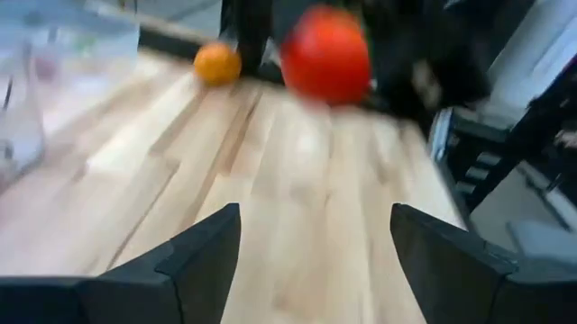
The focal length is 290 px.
(1) how far in front of the tool tip is the tomato, along the approach
Answer in centimeters. Number only.
Solution: 1.2
(2) If I wanted my jaws lined up with the tomato, how far would I slide sideways? Answer in centimeters. Number only. Positive means right.
Solution: 0.2
